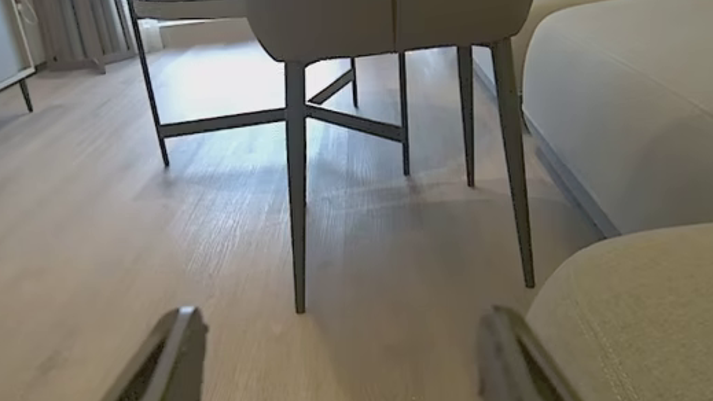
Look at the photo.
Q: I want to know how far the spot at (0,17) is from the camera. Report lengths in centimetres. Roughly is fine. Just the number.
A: 256
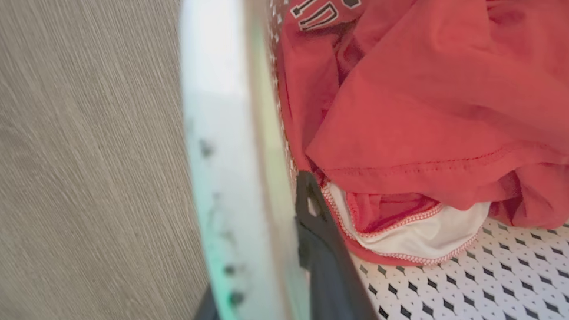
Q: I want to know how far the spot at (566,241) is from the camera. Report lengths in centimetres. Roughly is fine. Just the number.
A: 18
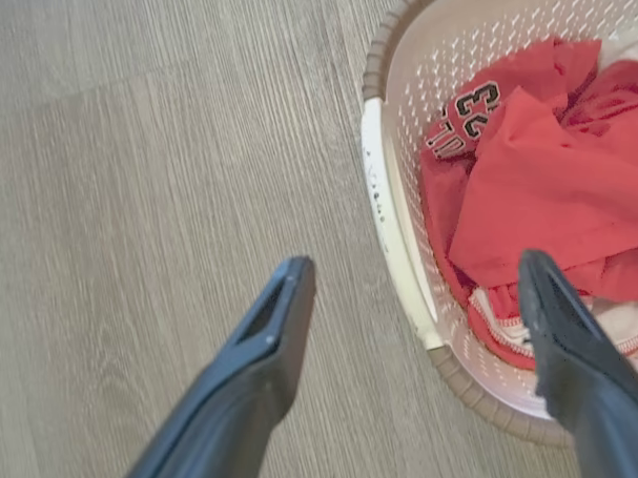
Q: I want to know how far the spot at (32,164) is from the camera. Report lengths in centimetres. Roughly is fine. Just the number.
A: 46
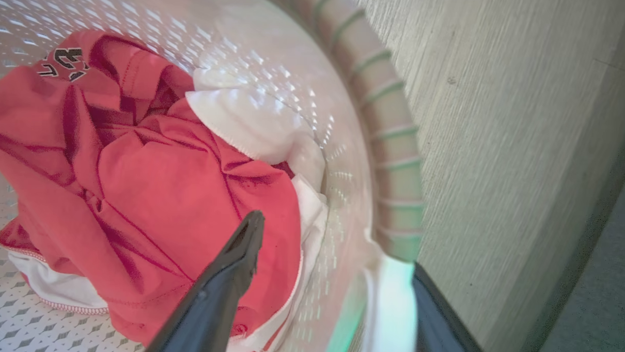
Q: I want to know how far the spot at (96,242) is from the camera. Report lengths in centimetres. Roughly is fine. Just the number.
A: 14
